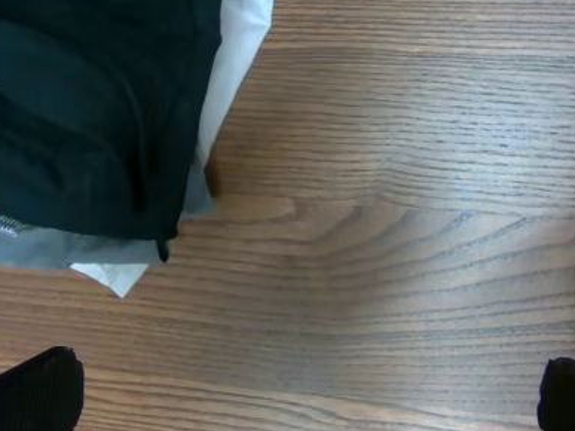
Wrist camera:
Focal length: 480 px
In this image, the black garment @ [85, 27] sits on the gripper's left.
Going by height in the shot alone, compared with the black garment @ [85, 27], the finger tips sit lower.
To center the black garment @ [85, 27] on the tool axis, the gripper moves 89 millimeters to the left and 52 millimeters up.
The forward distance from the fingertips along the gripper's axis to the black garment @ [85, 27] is 129 millimeters.
